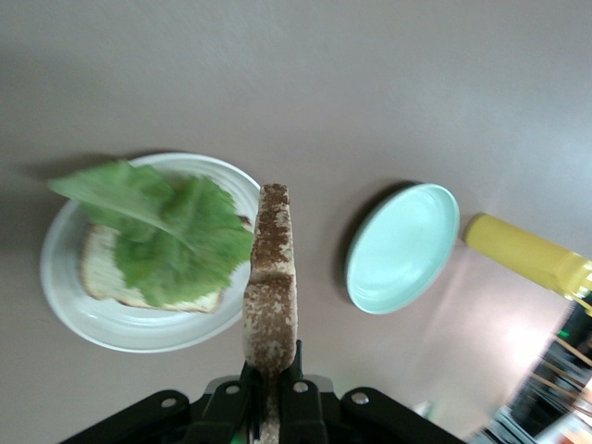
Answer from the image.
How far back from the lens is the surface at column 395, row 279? 21.3in
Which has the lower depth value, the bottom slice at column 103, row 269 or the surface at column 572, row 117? The bottom slice at column 103, row 269
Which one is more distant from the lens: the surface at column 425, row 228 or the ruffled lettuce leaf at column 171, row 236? The surface at column 425, row 228
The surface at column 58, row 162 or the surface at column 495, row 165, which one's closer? The surface at column 58, row 162
